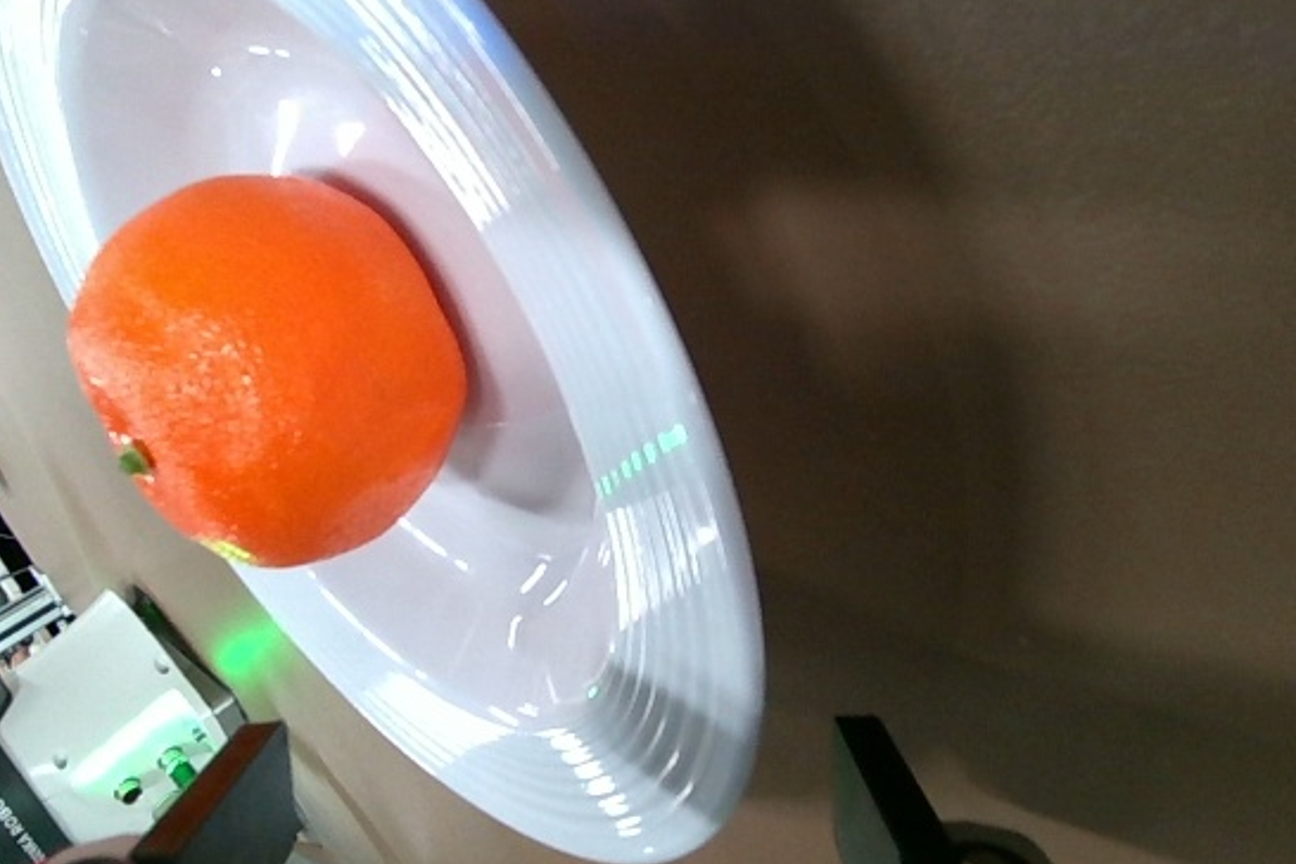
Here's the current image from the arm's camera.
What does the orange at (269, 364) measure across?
around 61 mm
